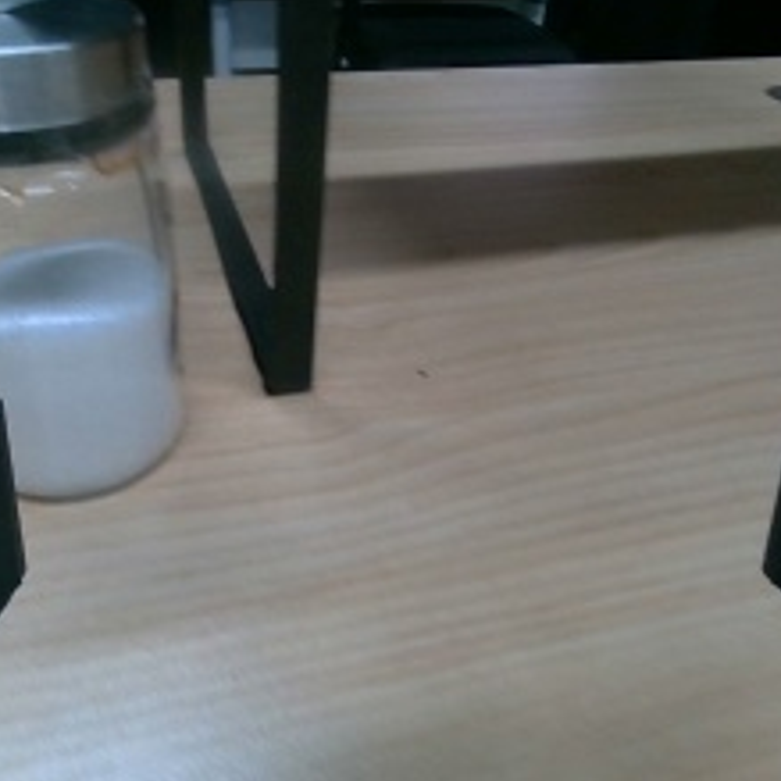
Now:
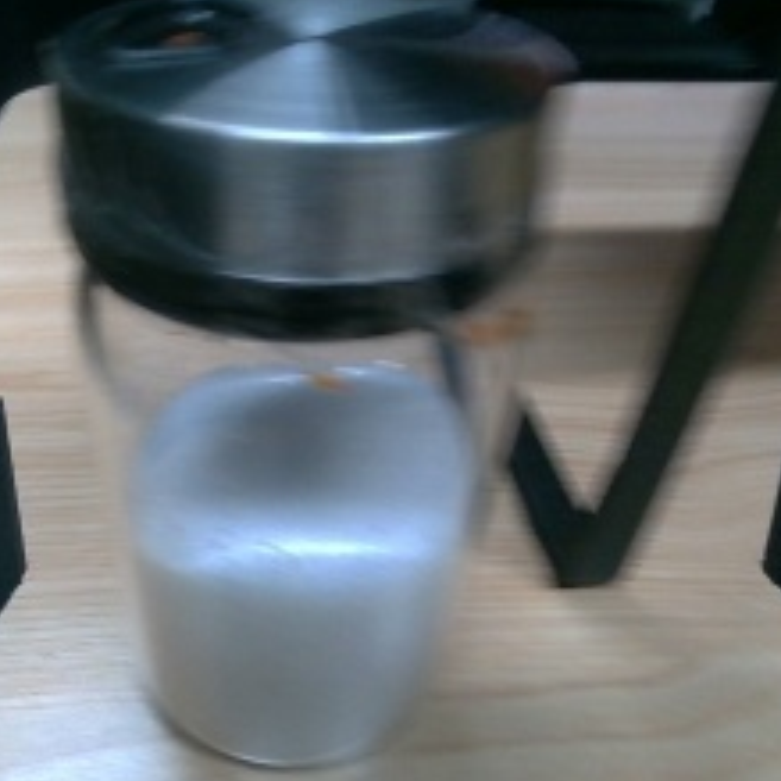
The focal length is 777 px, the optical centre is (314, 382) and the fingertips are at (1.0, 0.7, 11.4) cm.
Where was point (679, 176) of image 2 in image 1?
[439, 136]
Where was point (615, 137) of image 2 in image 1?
[390, 110]
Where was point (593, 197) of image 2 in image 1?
[364, 153]
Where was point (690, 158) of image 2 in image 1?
[453, 123]
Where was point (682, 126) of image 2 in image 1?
[454, 101]
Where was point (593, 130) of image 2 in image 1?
[368, 106]
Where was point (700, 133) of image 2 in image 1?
[463, 104]
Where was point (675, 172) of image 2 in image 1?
[436, 134]
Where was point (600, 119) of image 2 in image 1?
[375, 98]
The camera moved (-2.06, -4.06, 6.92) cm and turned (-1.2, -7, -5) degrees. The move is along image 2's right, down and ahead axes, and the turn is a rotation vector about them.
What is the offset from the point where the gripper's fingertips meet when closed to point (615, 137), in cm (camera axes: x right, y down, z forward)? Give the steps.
Same point in image 1: (390, 110)
Lens distortion: small
Corrected for the turn = (390, 110) rotated by (1.2, 7, 5) degrees = (513, 98)
Disparity in x = 513 - 615 = -102 px
Pixels from centre = 513 - 314 = 199 px
Depth = (focal length * move right - pixels from centre * move ahead) / disparity = (777 * (-2.06) - 199 * 6.92) / (-102) = (-1600.62 - 1377.08) / (-102) = -2977.7 / (-102) = 29.2 cm
Right of the camera = (x - centre x) * depth / focal length = (615 - 314) * 29.2 / 777 = 11.3 cm
Down from the camera = (y - centre y) * depth / focal length = (137 - 382) * 29.2 / 777 = -9.2 cm
From the fingertips = (right, down, depth) - fingertips = (11.3, -9.2, 29.2) - (1.0, 0.7, 11.4) = (10.3, -9.9, 17.8) cm
Between the fingers? no
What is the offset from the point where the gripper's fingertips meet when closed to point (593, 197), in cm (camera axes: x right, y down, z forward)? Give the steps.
Same point in image 1: (364, 153)
Lens distortion: small
Corrected for the turn = (364, 153) rotated by (1.2, 7, 5) degrees = (482, 141)
Disparity in x = 482 - 593 = -111 px
Pixels from centre = 482 - 314 = 168 px
Depth = (focal length * move right - pixels from centre * move ahead) / disparity = (777 * (-2.06) - 168 * 6.92) / (-111) = (-1600.62 - 1162.56) / (-111) = -2763.18 / (-111) = 24.9 cm
Right of the camera = (x - centre x) * depth / focal length = (593 - 314) * 24.9 / 777 = 8.9 cm
Down from the camera = (y - centre y) * depth / focal length = (197 - 382) * 24.9 / 777 = -5.9 cm
From the fingertips = (right, down, depth) - fingertips = (8.9, -5.9, 24.9) - (1.0, 0.7, 11.4) = (7.9, -6.6, 13.5) cm
Between the fingers? no
